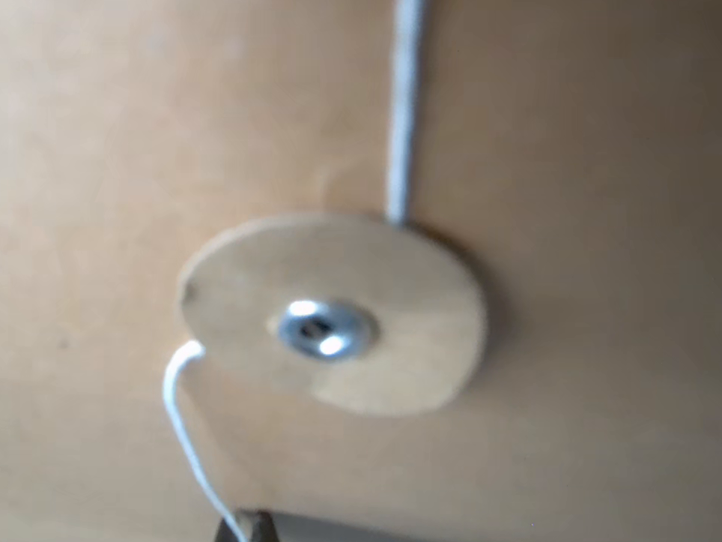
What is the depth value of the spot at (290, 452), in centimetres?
7.3 centimetres
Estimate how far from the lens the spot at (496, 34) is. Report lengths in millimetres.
36 millimetres
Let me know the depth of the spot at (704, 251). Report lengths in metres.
0.045 metres
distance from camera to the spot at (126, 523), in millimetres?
103 millimetres
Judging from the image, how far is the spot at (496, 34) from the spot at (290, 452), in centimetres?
5.7 centimetres
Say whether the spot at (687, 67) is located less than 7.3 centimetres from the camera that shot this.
yes
